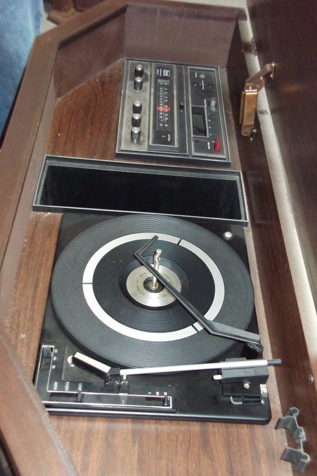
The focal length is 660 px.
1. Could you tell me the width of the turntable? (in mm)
290 millimetres
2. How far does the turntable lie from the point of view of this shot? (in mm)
819 millimetres
